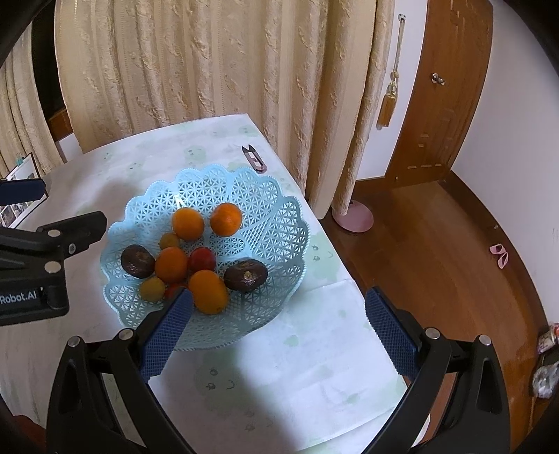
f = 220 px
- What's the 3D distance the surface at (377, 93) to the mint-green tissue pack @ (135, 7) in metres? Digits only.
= no mint-green tissue pack in this image
- Point to the basket, then give the depth in metres.
= (272, 195), 0.24 metres
